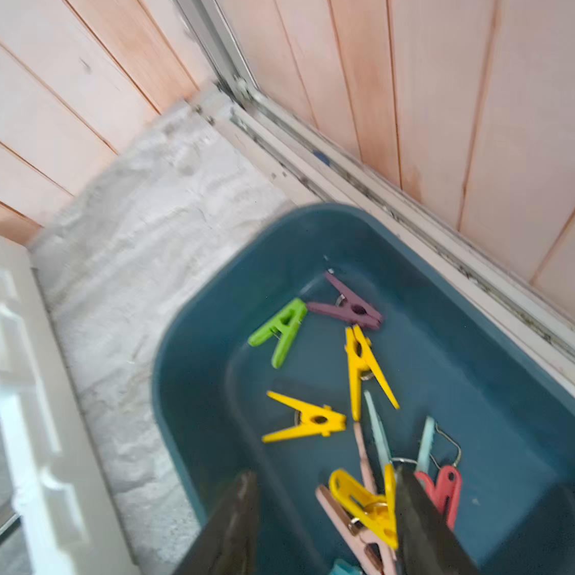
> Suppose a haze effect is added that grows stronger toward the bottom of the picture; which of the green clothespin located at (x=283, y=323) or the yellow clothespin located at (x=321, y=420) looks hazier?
the yellow clothespin
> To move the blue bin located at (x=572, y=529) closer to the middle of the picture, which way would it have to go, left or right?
left
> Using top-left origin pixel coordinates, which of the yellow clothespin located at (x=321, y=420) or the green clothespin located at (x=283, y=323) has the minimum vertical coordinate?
the green clothespin
